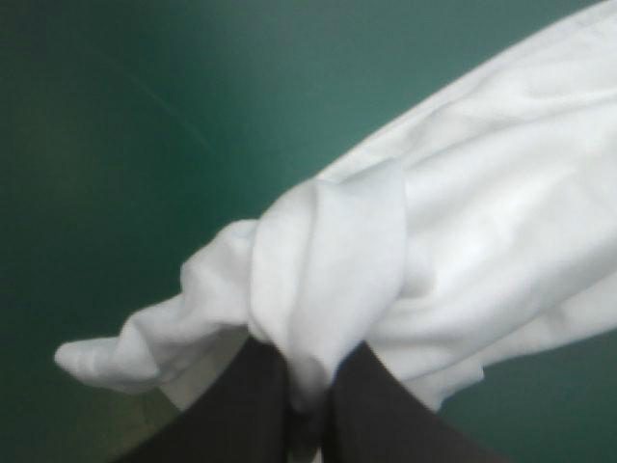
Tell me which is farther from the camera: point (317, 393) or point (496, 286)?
point (496, 286)

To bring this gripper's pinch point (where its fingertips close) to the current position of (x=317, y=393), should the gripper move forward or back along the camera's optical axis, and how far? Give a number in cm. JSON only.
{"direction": "back", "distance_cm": 2.9}

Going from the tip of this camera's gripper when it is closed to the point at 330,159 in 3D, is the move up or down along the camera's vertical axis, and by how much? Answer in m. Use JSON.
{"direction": "up", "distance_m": 0.052}

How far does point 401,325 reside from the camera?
0.472ft

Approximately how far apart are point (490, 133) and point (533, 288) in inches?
2.27

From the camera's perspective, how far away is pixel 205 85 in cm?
21.7

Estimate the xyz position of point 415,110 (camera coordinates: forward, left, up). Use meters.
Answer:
(0.197, -0.046, 0.040)

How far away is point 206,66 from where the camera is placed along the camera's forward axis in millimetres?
218

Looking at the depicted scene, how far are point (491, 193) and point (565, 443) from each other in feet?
0.331

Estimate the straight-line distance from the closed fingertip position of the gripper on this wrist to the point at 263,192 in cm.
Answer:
9.6

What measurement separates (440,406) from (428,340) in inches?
2.09

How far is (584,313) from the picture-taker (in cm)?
17.8

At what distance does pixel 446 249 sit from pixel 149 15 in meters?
0.172

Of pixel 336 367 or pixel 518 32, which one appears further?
pixel 518 32

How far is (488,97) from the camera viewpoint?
187 mm

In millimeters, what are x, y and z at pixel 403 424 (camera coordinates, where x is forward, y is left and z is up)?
(67, -14, -30)

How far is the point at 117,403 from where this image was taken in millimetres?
200

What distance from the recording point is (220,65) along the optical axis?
0.715 ft

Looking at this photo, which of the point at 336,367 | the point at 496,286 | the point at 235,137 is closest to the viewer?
the point at 336,367

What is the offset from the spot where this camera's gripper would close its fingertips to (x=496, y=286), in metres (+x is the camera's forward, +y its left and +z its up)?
(0.034, -0.060, 0.006)

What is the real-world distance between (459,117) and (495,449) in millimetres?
127

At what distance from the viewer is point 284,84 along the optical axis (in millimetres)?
214

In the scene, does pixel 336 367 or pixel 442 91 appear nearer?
pixel 336 367

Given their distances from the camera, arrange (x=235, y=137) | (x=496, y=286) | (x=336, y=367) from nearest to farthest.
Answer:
(x=336, y=367) → (x=496, y=286) → (x=235, y=137)

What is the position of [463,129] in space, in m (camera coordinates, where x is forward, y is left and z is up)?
(0.183, -0.061, 0.030)

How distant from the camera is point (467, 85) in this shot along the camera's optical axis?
0.197 meters
